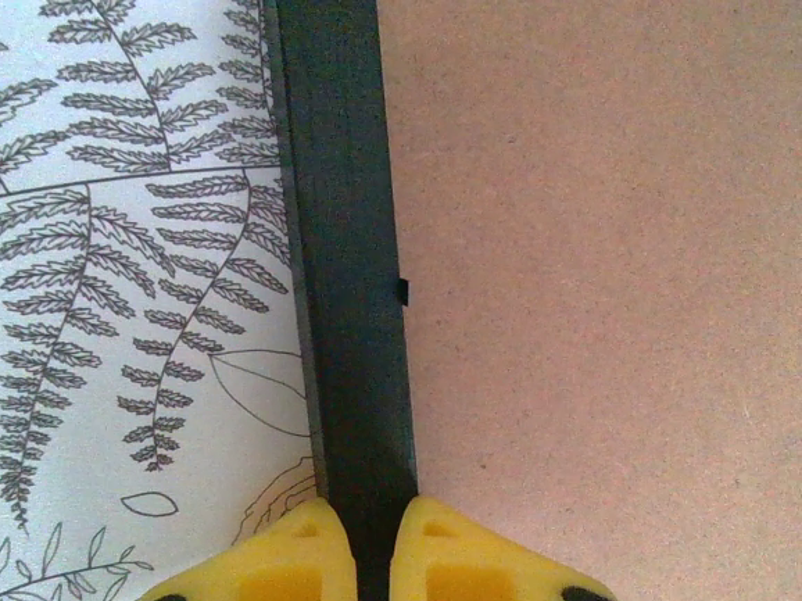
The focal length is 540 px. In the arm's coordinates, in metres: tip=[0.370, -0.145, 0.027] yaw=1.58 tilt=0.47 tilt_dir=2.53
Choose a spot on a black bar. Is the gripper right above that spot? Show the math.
Black bar: pixel (322, 42)
Going straight down, the gripper lands at: (373, 531)
Error right in the picture ≈ -0.007 m
Error up in the picture ≈ 0.080 m
Picture right, in the arm's axes = (cos(yaw), sin(yaw)) = (cos(1.58), sin(1.58)) = (-0.009, 1.000)
Picture up, in the arm's axes = (-sin(yaw), cos(yaw)) = (-1.000, -0.009)
Move = error right × picture right + error up × picture up = -0.007 × (-0.009, 1.000) + 0.080 × (-1.000, -0.009) = (-0.080, -0.008) m
Goal = tip + move = (0.370, -0.145) + (-0.080, -0.008) = (0.290, -0.153) m
Distance to move = √((-0.080)² + (-0.008)²) = 0.080 m
Lined up (within 0.02 m)? 0.080 ≥ 0.02, so no
